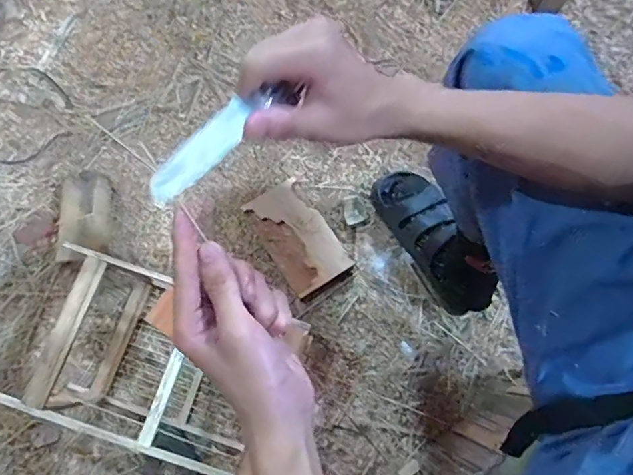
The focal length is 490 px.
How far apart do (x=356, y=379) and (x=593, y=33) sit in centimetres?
81.0

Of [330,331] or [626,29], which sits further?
[626,29]

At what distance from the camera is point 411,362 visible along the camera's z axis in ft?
2.696

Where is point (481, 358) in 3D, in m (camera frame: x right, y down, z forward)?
(0.271, 0.199, 0.813)

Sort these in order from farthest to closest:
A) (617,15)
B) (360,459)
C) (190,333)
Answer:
(617,15)
(360,459)
(190,333)

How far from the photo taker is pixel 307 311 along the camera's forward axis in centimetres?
85.0

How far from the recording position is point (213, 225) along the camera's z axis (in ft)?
2.960

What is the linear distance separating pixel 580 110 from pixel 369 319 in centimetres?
54.4

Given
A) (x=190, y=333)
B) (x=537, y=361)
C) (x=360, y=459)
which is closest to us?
(x=190, y=333)

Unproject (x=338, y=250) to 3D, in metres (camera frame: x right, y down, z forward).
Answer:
(0.038, 0.023, 0.863)

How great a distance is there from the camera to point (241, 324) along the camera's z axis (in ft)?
0.965

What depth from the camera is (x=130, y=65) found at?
0.984 m

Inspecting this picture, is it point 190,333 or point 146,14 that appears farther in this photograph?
point 146,14

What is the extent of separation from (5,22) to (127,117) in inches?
13.60

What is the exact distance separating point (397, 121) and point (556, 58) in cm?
16.2

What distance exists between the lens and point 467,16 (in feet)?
3.145

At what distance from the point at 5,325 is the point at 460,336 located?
797 millimetres

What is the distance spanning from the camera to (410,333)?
836 mm

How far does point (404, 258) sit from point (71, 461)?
66.5cm

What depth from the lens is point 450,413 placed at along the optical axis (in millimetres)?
792

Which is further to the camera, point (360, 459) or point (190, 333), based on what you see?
point (360, 459)

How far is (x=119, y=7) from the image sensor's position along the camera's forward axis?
3.319 feet

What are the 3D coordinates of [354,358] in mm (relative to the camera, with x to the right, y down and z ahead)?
(64, 207, 836)
